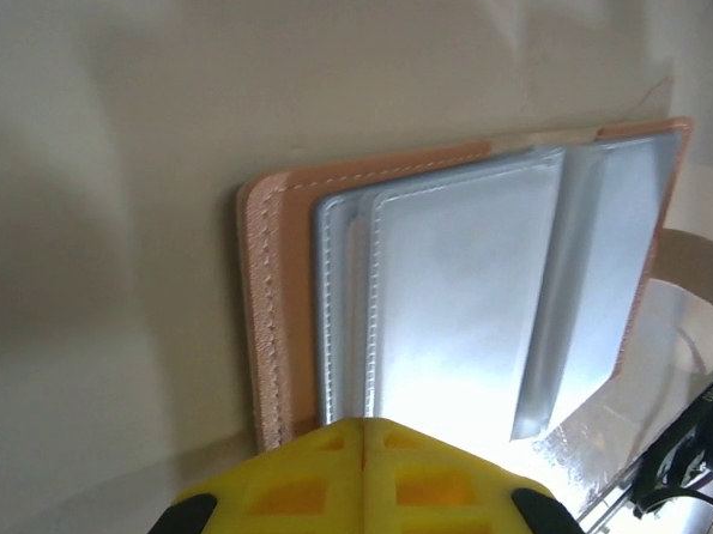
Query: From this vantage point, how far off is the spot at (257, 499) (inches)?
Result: 2.6
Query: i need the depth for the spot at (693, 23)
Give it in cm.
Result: 14.1
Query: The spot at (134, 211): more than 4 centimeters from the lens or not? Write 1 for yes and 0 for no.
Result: 1
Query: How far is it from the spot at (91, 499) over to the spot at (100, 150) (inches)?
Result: 2.3
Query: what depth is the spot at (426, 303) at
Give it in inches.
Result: 3.8
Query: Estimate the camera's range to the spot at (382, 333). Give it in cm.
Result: 9.0
